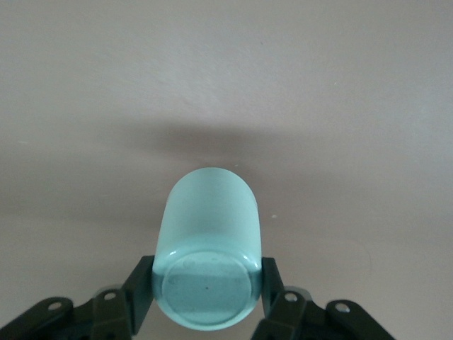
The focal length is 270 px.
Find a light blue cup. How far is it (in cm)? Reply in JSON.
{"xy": [207, 267], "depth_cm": 13.2}
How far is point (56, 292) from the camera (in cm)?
32.4
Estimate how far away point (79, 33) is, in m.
0.264
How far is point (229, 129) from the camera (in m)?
0.295
